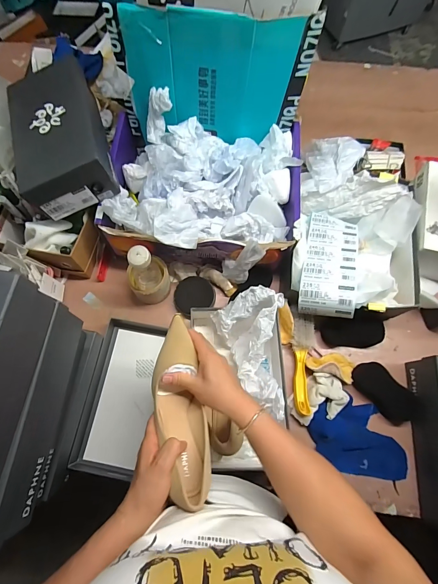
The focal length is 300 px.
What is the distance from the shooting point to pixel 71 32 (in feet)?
6.558

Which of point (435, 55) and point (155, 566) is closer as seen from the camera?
point (155, 566)

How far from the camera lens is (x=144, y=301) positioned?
67.1 cm

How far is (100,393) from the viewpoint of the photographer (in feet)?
2.005

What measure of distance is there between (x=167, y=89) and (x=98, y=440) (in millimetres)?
712

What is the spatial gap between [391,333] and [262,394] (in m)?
0.343

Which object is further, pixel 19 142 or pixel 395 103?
pixel 395 103

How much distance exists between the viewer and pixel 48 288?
62.1cm

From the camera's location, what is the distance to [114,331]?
657 mm

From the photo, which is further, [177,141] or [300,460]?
[177,141]

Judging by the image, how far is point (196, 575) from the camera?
21.9 cm

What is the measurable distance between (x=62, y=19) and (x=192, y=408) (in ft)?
8.705

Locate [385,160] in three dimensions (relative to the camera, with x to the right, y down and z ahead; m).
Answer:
(0.396, -0.312, 0.775)

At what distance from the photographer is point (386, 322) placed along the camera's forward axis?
0.703 m

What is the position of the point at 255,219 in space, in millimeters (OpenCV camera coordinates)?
(71, -144, 620)

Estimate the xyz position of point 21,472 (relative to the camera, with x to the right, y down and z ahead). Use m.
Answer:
(-0.243, 0.222, 0.336)

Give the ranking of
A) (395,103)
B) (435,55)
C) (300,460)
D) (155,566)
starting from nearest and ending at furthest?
(155,566) < (300,460) < (395,103) < (435,55)

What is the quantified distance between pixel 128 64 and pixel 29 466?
0.701 m

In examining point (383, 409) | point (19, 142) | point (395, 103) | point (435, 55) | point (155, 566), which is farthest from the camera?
point (435, 55)

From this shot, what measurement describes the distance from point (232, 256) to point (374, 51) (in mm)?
2026

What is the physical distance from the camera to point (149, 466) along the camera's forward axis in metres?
0.350

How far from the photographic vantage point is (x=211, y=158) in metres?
0.647

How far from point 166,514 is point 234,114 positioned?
71.4cm
